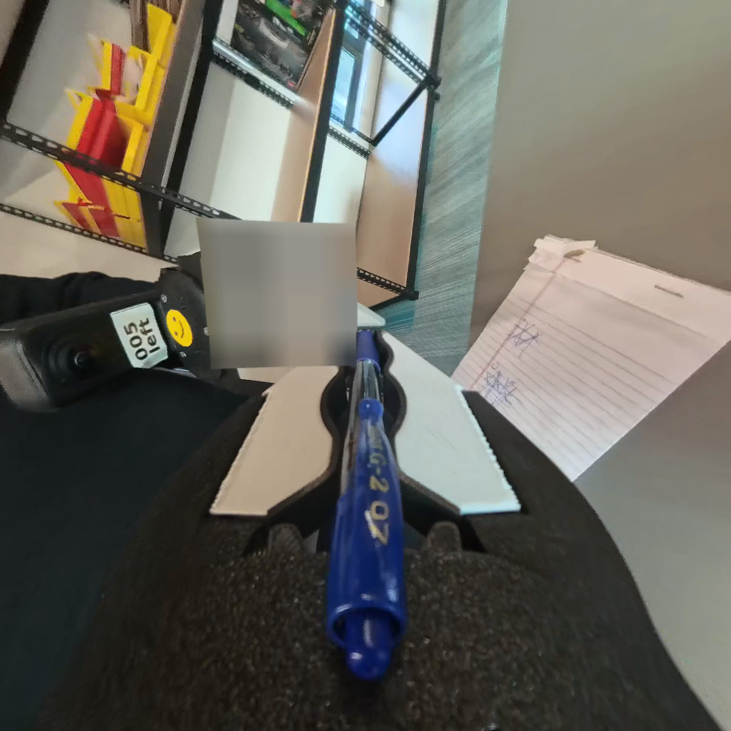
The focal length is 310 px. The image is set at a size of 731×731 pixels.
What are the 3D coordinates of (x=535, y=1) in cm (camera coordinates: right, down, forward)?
(16.3, -35.0, 29.5)

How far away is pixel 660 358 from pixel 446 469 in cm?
17.8

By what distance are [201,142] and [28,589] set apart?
2106 millimetres

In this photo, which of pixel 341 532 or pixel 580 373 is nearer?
pixel 341 532

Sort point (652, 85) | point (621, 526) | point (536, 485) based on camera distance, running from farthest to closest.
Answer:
point (652, 85) > point (621, 526) > point (536, 485)

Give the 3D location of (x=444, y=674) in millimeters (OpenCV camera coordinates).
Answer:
(10, 40, 40)

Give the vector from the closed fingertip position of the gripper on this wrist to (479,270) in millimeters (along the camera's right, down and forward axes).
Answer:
(110, -78, 142)

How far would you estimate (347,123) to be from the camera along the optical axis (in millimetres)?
2259

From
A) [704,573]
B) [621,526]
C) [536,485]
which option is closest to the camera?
[536,485]

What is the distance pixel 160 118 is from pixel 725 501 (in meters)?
1.483

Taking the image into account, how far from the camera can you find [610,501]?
17.9 cm

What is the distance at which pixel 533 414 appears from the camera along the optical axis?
0.223m

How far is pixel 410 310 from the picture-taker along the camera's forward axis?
1615 mm

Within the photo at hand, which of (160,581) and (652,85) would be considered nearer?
(160,581)

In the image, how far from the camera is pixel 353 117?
2261mm

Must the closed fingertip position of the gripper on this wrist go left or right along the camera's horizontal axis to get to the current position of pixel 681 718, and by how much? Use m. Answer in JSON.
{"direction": "right", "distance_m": 0.041}

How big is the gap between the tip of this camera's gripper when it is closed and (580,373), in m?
0.153

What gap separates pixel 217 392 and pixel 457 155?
1.727 meters

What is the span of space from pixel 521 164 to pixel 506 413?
222 mm

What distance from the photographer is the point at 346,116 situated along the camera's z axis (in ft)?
7.409

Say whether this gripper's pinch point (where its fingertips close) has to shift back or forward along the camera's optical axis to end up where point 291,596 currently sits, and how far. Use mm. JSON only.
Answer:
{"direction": "back", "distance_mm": 106}

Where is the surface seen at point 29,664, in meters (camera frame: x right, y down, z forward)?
(-0.180, 0.161, 0.164)

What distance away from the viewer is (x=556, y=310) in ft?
0.733

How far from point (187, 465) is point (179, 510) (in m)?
0.015

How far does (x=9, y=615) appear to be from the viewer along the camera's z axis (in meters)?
0.169

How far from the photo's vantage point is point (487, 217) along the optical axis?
29.8 centimetres

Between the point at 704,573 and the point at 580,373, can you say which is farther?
the point at 580,373
